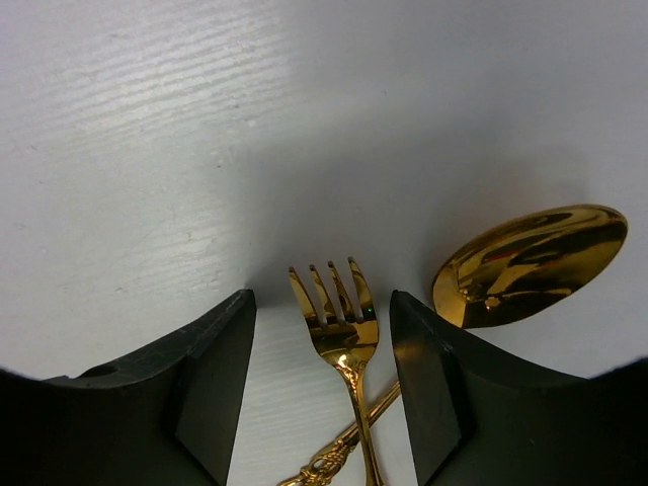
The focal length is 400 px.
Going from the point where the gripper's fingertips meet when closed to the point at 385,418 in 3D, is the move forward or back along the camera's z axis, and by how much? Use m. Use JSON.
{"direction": "forward", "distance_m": 0.030}

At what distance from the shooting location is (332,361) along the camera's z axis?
157mm

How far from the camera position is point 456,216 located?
0.454ft

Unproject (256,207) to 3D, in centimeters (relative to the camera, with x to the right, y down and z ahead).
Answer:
(-2.2, -1.2, 13.7)

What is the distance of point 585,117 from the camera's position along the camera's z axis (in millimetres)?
125

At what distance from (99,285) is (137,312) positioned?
0.017m

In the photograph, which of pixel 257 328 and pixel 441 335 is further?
pixel 257 328

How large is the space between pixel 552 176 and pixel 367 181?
62 millimetres

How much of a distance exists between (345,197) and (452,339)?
0.061 meters

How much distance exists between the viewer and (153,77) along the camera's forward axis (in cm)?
11.9

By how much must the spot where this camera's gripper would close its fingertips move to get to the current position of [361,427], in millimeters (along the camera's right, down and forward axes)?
(18, 60, 24)

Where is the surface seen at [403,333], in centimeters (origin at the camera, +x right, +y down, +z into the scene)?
(2.5, 2.8, 12.0)

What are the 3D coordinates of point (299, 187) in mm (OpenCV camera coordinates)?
(-7, -18, 134)

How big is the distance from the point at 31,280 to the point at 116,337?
0.037 metres

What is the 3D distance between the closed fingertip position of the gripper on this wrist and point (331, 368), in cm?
3.7

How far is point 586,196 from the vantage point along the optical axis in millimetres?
136

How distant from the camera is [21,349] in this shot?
0.162 meters

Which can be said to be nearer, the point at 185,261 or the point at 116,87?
the point at 116,87

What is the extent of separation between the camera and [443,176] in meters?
0.133

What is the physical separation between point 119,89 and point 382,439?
0.581 feet

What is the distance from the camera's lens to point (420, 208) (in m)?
0.137

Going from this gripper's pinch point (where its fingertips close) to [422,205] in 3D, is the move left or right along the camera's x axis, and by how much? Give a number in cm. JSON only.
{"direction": "right", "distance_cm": 3.5}

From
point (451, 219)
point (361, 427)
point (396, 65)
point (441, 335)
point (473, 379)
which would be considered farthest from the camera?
point (361, 427)

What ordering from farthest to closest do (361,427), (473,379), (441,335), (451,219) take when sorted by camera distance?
(361,427), (451,219), (441,335), (473,379)

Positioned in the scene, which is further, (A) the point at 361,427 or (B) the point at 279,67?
(A) the point at 361,427

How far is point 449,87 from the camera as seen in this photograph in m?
0.121
